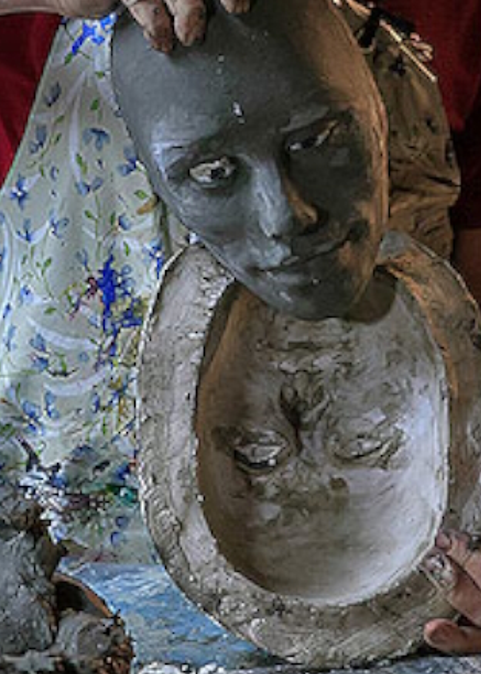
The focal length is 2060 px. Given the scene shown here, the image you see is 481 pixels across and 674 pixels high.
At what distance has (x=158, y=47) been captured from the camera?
1.69m

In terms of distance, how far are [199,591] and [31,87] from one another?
1.87 ft

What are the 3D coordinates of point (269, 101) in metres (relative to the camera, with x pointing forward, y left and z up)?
(1.68, -0.02, 0.19)

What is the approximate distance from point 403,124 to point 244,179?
400mm

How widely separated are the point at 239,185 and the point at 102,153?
324 millimetres

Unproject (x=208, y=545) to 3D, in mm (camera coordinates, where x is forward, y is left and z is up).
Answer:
(1896, 29, -189)

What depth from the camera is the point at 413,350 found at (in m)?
1.97

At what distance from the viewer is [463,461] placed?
1.94m

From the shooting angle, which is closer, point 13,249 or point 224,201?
point 224,201

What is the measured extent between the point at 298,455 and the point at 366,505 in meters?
0.08

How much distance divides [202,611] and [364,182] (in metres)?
0.44

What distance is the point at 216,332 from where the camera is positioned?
1.91 meters

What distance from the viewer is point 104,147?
79.4 inches

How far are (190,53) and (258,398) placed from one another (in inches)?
16.2

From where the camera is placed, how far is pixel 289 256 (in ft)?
5.75

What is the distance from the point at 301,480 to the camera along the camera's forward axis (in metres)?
1.99

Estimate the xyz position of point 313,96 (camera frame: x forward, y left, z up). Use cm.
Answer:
(169, -6, 20)

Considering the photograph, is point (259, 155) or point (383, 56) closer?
point (259, 155)

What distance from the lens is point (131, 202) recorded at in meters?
2.03

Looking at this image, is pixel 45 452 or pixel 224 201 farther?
pixel 45 452

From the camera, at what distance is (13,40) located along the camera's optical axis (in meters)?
2.10
